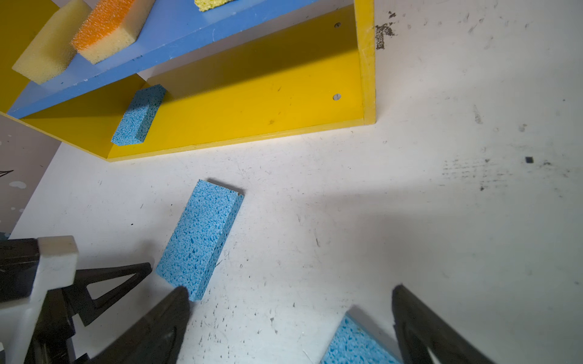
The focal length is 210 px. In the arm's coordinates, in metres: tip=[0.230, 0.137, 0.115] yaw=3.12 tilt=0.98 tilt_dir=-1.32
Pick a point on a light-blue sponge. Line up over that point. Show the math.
Light-blue sponge: pixel (355, 346)
Spot straight below the gripper: (334, 294)
Gap right in the picture ≈ 0.015 m
Gap up in the picture ≈ -0.033 m
Picture right, in the arm's axes = (cos(yaw), sin(yaw)) = (cos(3.12), sin(3.12)) = (-1.000, 0.022)
Picture up, in the arm's axes = (-sin(yaw), cos(yaw)) = (-0.022, -1.000)
Move = gap right * picture right + gap up * picture up = 0.015 * (-1.000, 0.022) + (-0.033) * (-0.022, -1.000) = (-0.014, 0.033) m
Goal = tip + move = (0.230, 0.137) + (-0.014, 0.033) = (0.216, 0.170) m
Length of the move = sqrt((-0.014)^2 + 0.033^2) = 0.036 m
Lined up already (within 0.02 m)? 0.036 >= 0.02, so no
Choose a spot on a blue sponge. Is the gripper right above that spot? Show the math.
Blue sponge: pixel (191, 254)
Spot straight below the gripper: (334, 294)
Gap right in the picture ≈ -0.165 m
Gap up in the picture ≈ 0.036 m
Picture right, in the arm's axes = (cos(yaw), sin(yaw)) = (cos(3.12), sin(3.12)) = (-1.000, 0.022)
Picture up, in the arm's axes = (-sin(yaw), cos(yaw)) = (-0.022, -1.000)
Move = gap right * picture right + gap up * picture up = -0.165 * (-1.000, 0.022) + 0.036 * (-0.022, -1.000) = (0.164, -0.040) m
Goal = tip + move = (0.230, 0.137) + (0.164, -0.040) = (0.394, 0.097) m
Length of the move = sqrt(0.164^2 + (-0.040)^2) = 0.169 m
Lined up (within 0.02 m)? 0.169 >= 0.02, so no
